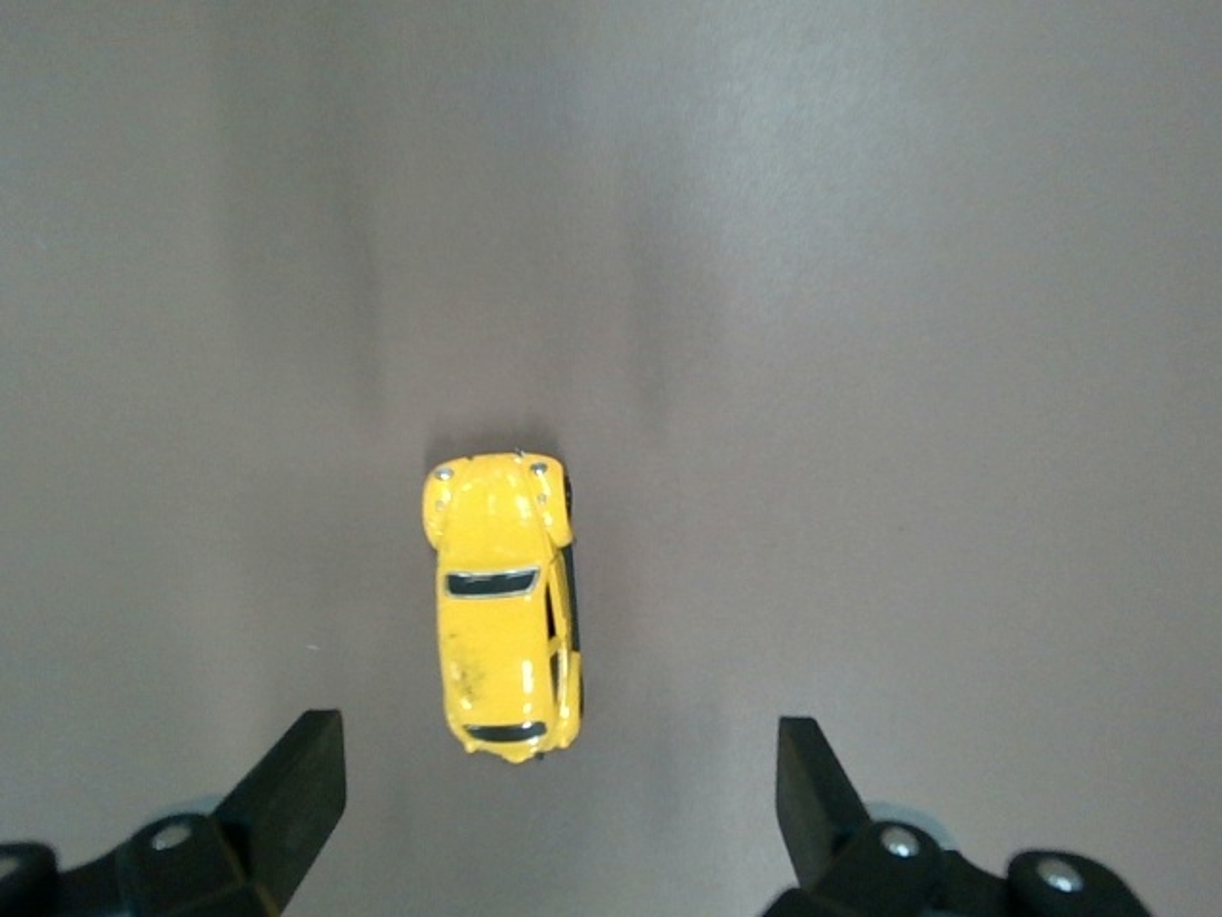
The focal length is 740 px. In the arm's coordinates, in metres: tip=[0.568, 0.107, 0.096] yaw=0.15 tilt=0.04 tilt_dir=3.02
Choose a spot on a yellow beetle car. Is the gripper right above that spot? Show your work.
Yellow beetle car: at (499, 526)
Spot straight below the gripper: (592, 600)
Offset right in the image ≈ -0.027 m
Offset up in the image ≈ 0.032 m
Image right, in the arm's axes = (cos(yaw), sin(yaw)) = (cos(0.15), sin(0.15)) = (0.989, 0.149)
Image up, in the arm's axes = (-sin(yaw), cos(yaw)) = (-0.149, 0.989)
Move = offset right × image right + offset up × image up = -0.027 × (0.989, 0.149) + 0.032 × (-0.149, 0.989) = (-0.031, 0.028) m
Target = tip + move = (0.568, 0.107) + (-0.031, 0.028) = (0.537, 0.135) m
Distance to move = √((-0.031)² + 0.028²) = 0.042 m
Lined up (within 0.02 m)? 0.042 ≥ 0.02, so no
